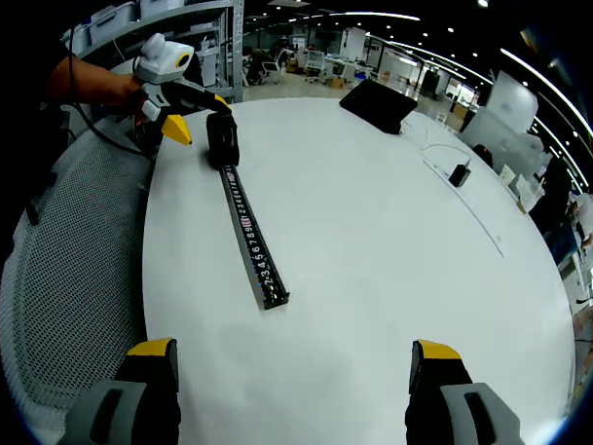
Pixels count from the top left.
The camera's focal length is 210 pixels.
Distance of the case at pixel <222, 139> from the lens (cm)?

29.3 centimetres.

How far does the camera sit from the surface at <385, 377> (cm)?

14.0 centimetres.

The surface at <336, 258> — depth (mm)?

218 millimetres.

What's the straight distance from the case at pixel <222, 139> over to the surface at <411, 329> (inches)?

14.2 inches.

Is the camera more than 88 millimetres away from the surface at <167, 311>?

Yep.

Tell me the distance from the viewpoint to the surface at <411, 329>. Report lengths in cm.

17.0 centimetres.

